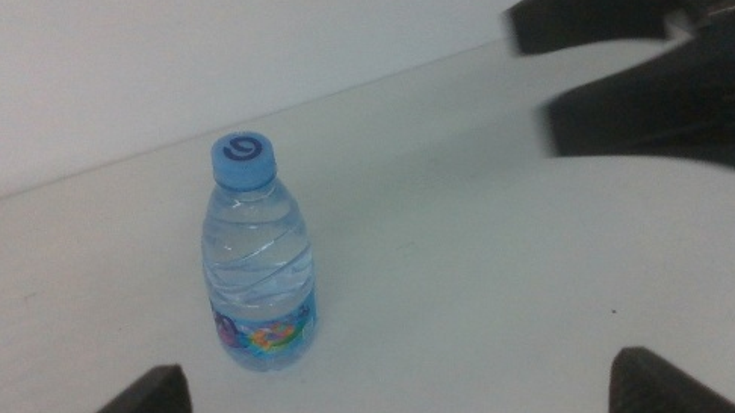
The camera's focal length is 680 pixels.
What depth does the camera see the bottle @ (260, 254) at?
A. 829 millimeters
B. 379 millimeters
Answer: B
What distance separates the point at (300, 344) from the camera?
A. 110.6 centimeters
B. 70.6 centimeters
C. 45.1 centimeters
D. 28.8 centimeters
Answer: C
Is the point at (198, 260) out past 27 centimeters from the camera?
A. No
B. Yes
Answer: B
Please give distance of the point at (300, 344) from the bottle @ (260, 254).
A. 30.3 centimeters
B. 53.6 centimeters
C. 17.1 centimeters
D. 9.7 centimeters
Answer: D
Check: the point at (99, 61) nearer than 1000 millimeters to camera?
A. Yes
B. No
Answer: A
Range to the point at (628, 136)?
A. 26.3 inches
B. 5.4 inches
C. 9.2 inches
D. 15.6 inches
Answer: C
